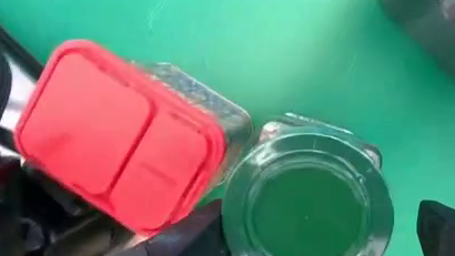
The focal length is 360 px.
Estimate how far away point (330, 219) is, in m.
0.099
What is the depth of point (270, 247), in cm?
10.0
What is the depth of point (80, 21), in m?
0.196
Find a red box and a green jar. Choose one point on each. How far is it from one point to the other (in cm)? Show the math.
Red box: pixel (122, 149), depth ≈ 11.9 cm
Green jar: pixel (306, 213), depth ≈ 9.9 cm
Difference in the image plane ≈ 6.2 cm
Depth difference = 11.9 - 9.9 = 2.0 cm
Straight-line distance = √(difference in the image plane² + depth difference²) = √(6.2² + 2.0²) = 6.5 cm
